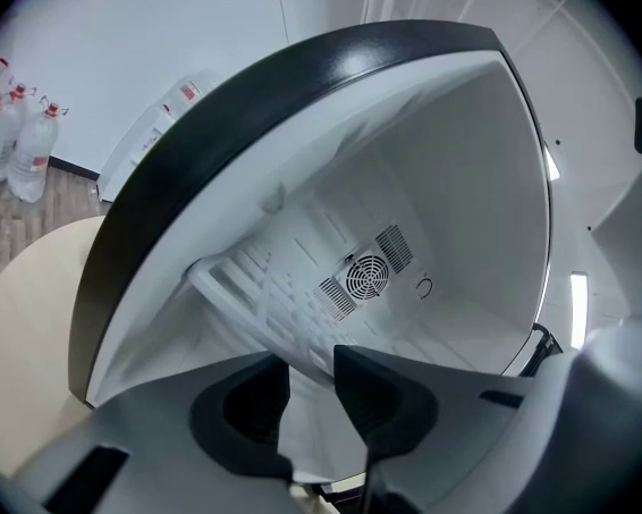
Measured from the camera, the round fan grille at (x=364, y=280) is 30 centimeters away.
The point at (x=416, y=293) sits 34 centimeters from the camera.
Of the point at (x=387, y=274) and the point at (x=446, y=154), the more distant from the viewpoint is the point at (x=387, y=274).
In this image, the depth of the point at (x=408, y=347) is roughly 31 centimeters.
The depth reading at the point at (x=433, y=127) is 14 centimeters.
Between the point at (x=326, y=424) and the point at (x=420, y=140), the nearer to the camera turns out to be the point at (x=420, y=140).
